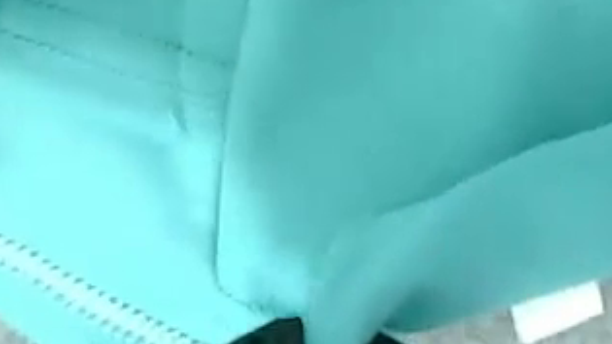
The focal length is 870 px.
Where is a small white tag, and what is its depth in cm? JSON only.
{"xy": [556, 311], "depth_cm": 17.5}
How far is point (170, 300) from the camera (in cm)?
15.6
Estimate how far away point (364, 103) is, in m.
0.146
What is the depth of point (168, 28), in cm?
14.4
